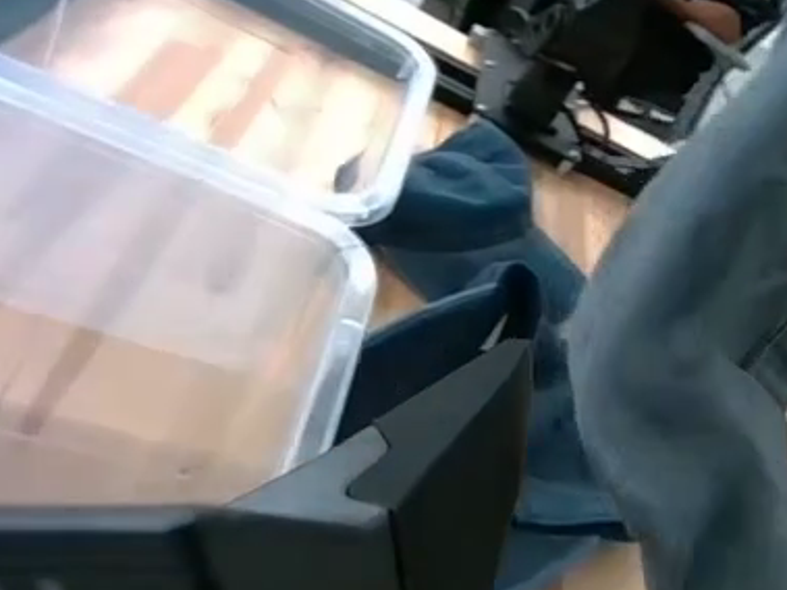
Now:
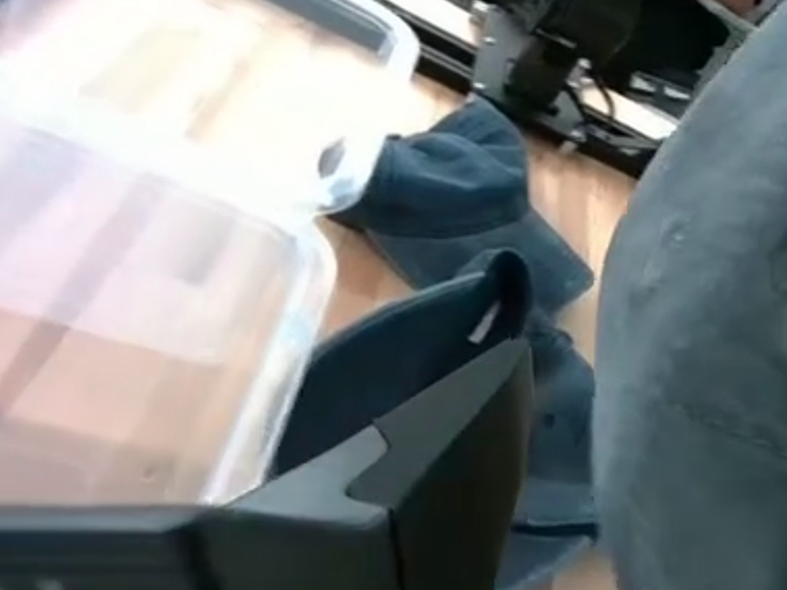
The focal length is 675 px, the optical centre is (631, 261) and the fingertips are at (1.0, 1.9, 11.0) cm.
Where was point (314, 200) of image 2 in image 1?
[351, 211]
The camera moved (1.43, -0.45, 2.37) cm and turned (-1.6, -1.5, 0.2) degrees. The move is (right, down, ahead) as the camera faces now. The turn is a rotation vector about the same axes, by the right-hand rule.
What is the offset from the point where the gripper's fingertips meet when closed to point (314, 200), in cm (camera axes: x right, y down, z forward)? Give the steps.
Same point in image 1: (351, 211)
Lens distortion: small
Corrected for the turn = (351, 211) rotated by (1.6, 1.5, -0.2) degrees = (371, 194)
Shift in x = 371 - 314 = 57 px
Pixels from centre = 371 - 631 = -260 px
Depth = (focal length · move right - pixels from centre · move ahead) / shift = (675 · 1.43 - (-260) · 2.37) / 57 = (965.25 - (-616.2)) / 57 = 1581.45 / 57 = 27.7 cm
Right of the camera = (x - centre x) · depth / focal length = (314 - 631) · 27.7 / 675 = -13.0 cm
Down from the camera = (y - centre y) · depth / focal length = (200 - 261) · 27.7 / 675 = -2.5 cm
Offset = (right, down, depth) - fingertips = (-13.0, -2.5, 27.7) - (1.0, 1.9, 11.0) = (-14.0, -4.4, 16.7) cm
Between the fingers? no
